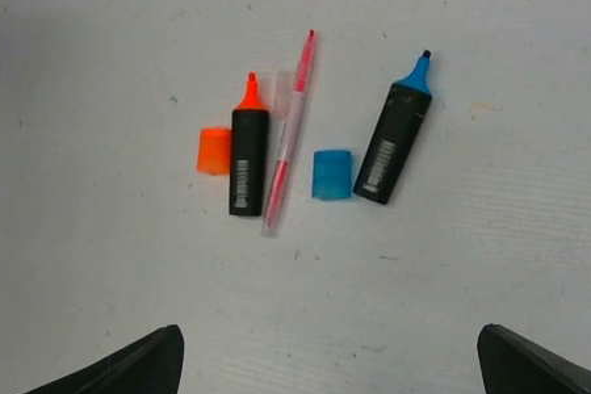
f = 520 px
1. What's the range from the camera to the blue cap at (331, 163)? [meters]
0.334 m
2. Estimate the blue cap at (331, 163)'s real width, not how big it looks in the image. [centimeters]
2.5 cm
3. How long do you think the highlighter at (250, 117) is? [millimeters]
100 mm
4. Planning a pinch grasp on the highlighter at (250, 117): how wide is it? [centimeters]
2.5 cm
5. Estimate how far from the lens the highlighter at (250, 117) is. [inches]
13.8 in
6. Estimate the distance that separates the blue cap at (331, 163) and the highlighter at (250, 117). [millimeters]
67 mm
